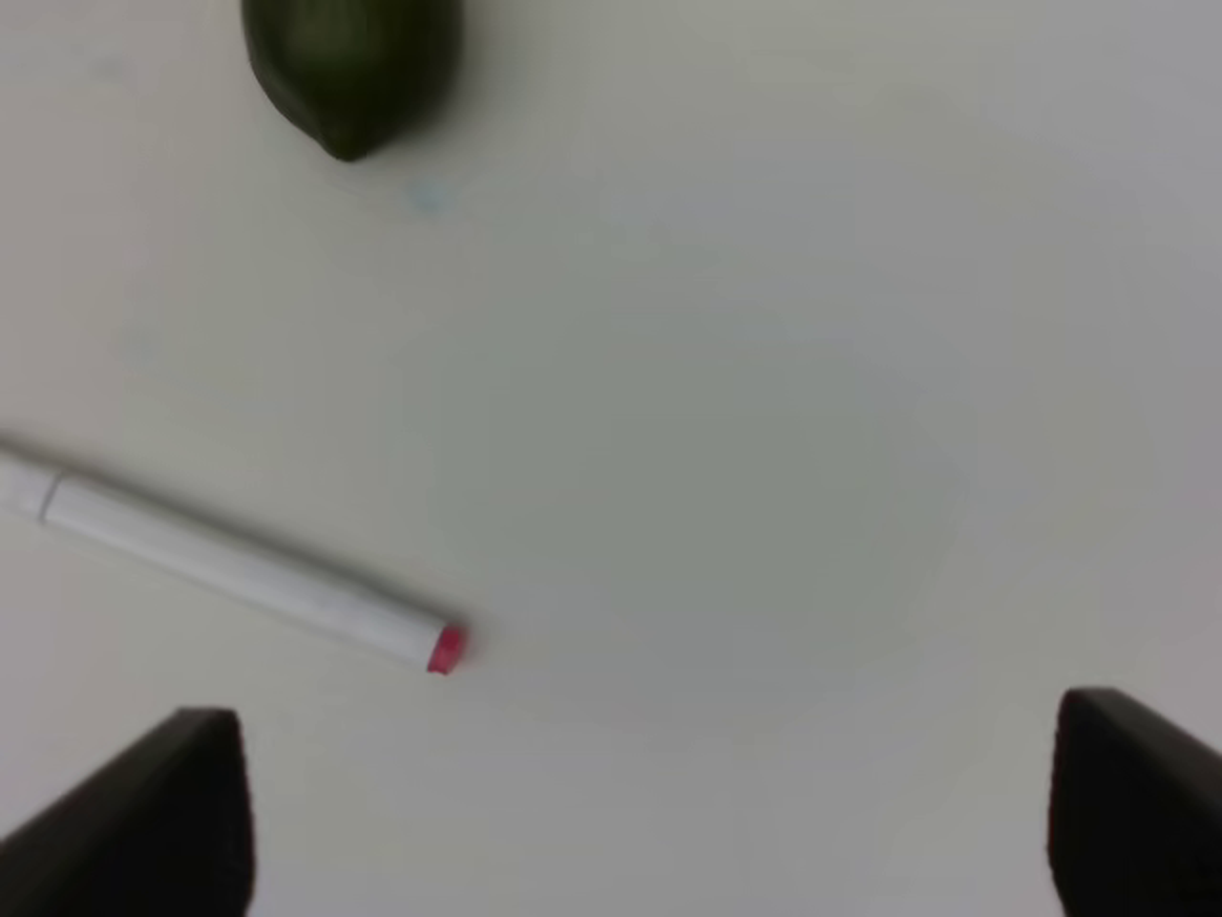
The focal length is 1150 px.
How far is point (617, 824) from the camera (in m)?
0.300
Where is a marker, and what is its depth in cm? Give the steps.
Location: (230, 562)
Edges: (216, 590), (236, 538)
Span in pixels = √((236 − 216)² + (590 − 538)²) = 56 px
Actual span ≈ 1.4 cm
Depth = focal length × actual span ÷ span in pixels = 1150 × 1.4 ÷ 56 = 28.8 cm
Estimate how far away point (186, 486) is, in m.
0.311
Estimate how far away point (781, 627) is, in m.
0.301
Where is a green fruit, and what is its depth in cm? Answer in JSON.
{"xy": [354, 58], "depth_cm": 26.9}
